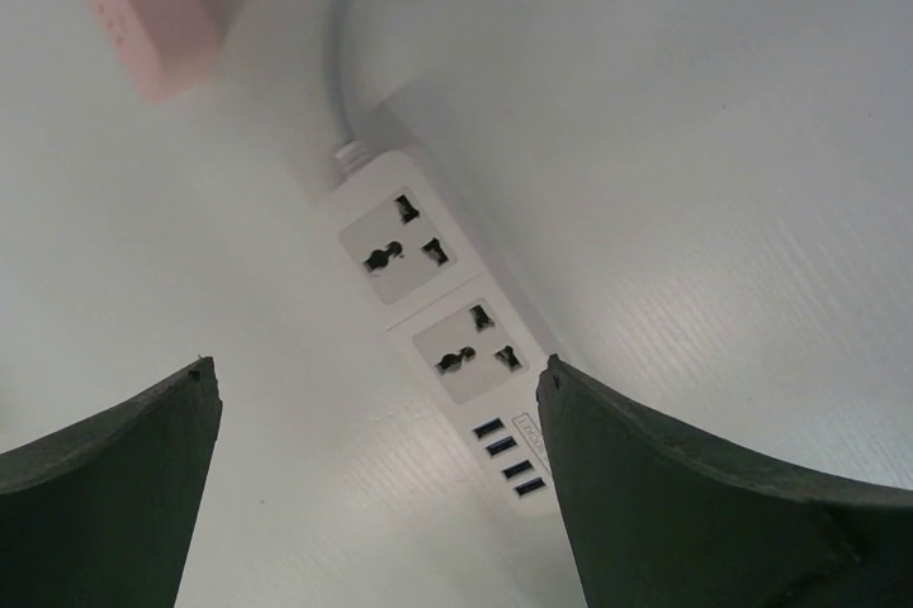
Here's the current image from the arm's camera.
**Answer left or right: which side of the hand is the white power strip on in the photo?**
right

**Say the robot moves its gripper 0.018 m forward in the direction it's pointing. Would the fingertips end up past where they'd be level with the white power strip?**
no

